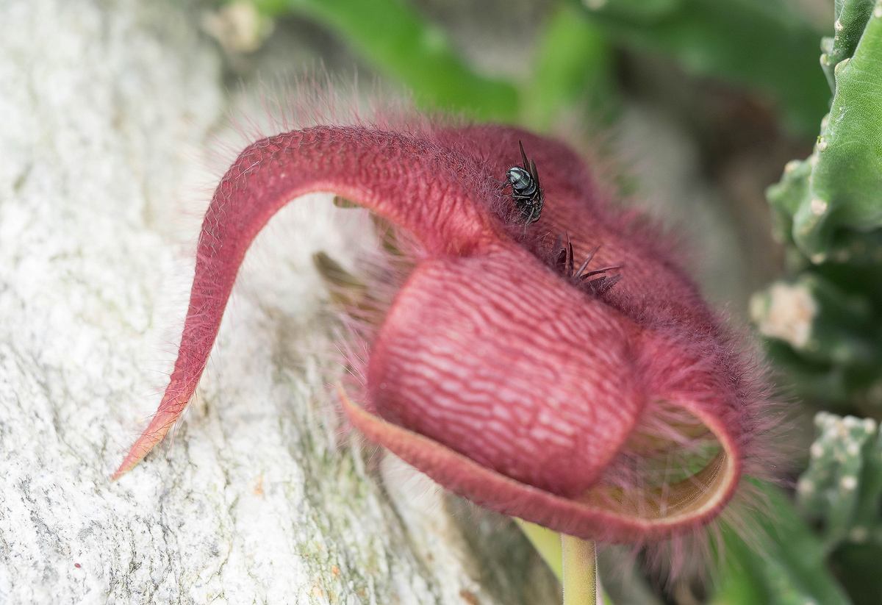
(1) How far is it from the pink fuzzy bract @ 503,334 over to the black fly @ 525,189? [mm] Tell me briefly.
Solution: Somewhere around 20 millimeters.
